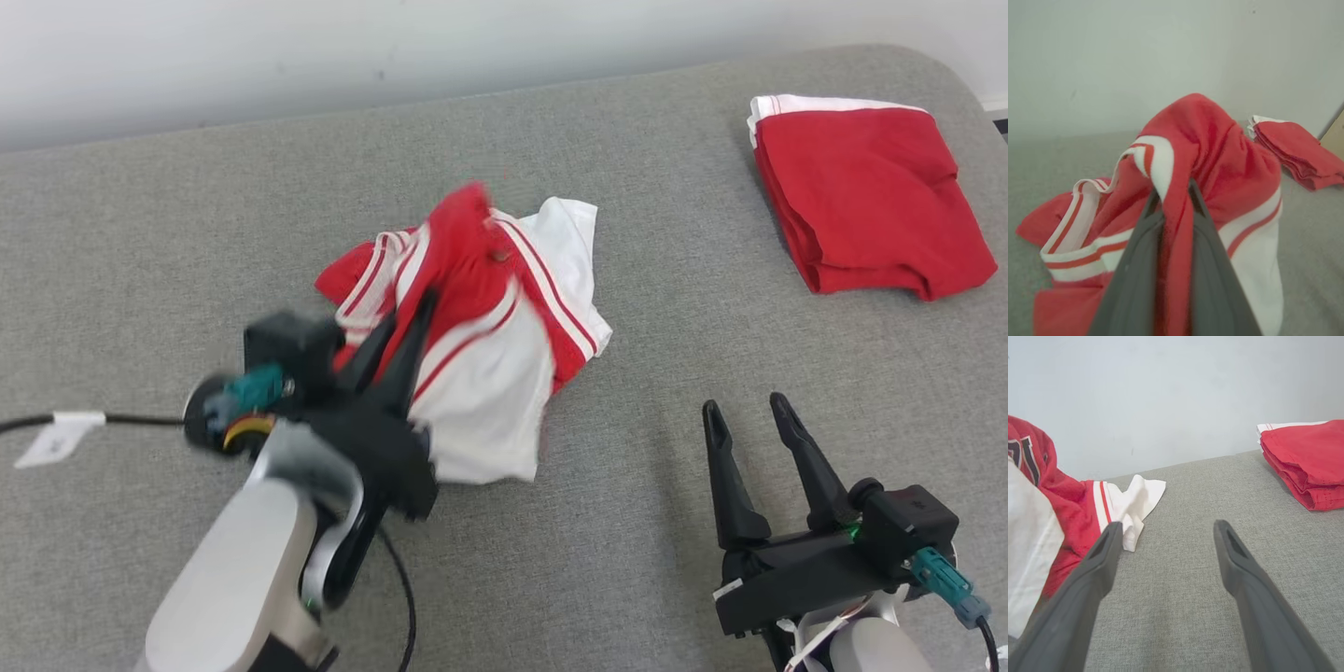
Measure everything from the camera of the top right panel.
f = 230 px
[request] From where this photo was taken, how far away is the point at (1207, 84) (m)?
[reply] About 0.571 meters
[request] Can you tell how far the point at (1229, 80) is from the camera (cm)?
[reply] About 60.3 centimeters
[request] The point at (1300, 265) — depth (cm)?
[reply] About 23.1 centimeters
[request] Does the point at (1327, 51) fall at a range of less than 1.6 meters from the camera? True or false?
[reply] True
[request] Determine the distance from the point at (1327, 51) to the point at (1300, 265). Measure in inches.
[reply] About 31.1 inches
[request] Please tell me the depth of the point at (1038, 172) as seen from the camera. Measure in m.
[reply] About 0.227 meters
